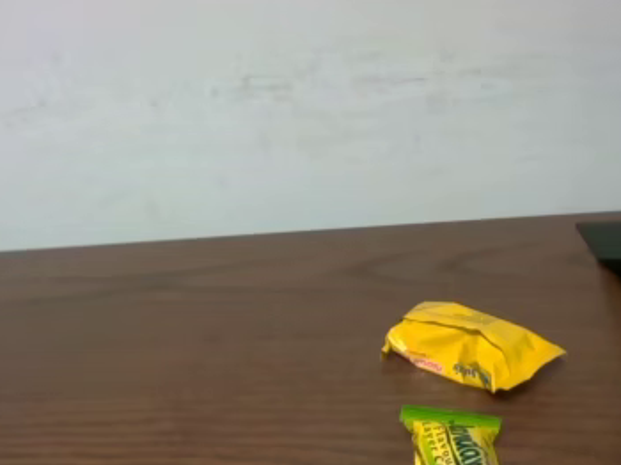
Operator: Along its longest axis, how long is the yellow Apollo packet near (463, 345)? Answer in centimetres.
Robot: 9.6 centimetres
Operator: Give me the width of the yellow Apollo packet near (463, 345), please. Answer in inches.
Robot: 1.9 inches
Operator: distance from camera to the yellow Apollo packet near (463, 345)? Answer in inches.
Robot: 14.9 inches
